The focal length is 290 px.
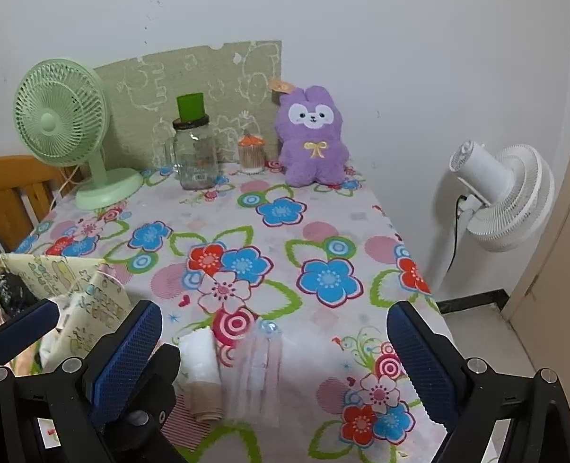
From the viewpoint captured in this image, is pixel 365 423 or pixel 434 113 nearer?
pixel 365 423

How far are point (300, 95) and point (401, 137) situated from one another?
0.943 feet

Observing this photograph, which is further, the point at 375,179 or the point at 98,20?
the point at 375,179

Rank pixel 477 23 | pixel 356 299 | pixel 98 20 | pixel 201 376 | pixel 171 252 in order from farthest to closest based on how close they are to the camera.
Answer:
1. pixel 477 23
2. pixel 98 20
3. pixel 171 252
4. pixel 356 299
5. pixel 201 376

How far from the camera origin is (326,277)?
1.183 feet

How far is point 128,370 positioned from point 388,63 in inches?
28.04

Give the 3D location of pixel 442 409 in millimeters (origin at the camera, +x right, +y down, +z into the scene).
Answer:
(46, 52, 64)

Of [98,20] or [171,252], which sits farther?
[98,20]

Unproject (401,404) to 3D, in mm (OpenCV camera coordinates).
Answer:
(108, 159, 217)

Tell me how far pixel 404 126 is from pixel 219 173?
1.530 feet

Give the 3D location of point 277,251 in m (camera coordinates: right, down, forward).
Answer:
(-0.010, 0.027, 0.402)

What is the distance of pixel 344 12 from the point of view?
0.49 metres

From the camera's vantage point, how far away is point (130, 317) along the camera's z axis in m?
0.09

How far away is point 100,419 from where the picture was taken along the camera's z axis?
0.06 metres

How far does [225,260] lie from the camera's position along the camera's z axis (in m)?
0.39

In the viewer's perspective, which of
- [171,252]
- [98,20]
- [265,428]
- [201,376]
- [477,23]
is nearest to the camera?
[265,428]

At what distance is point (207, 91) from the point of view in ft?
1.92

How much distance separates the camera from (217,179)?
1.979 ft

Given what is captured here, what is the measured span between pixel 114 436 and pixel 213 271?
31.3cm

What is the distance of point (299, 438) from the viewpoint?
0.654 ft

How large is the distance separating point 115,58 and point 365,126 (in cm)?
62.4

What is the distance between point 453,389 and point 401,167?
0.74m

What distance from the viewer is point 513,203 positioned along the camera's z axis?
0.51m
